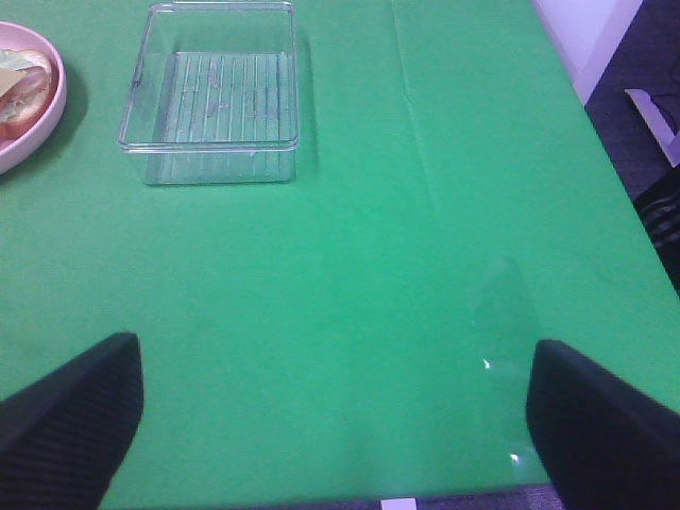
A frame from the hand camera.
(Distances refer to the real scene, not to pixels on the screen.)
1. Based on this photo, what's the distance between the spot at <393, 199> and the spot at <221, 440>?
22.0 centimetres
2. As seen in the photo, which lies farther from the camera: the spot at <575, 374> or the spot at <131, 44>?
the spot at <131, 44>
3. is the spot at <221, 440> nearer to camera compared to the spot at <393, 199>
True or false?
true
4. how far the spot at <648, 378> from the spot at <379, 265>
19.1 centimetres
